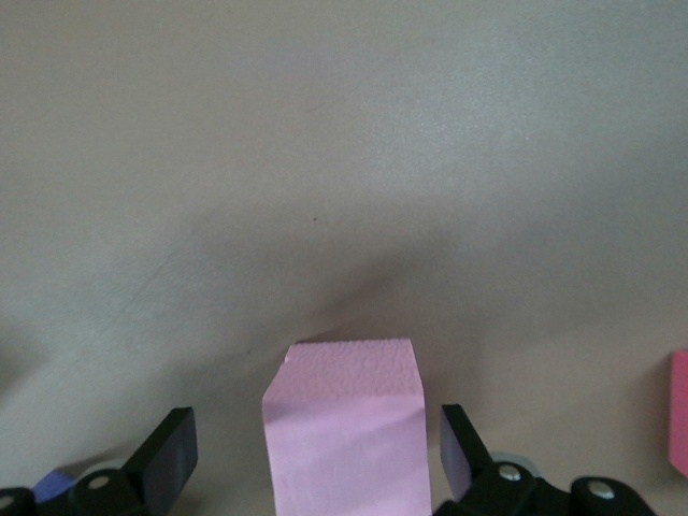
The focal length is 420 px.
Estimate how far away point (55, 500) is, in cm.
10.3
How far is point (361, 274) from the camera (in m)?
0.200
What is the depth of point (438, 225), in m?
0.194
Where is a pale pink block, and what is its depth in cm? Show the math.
Pixel: (342, 402)
Edges: (265, 436), (424, 425)
Span in pixels = √((424 − 265)² + (436 − 425)²) = 159 px
Physical span ≈ 5.6 cm
Depth = focal length × physical span / span in pixels = 420 × 5.6 / 159 = 14.8 cm
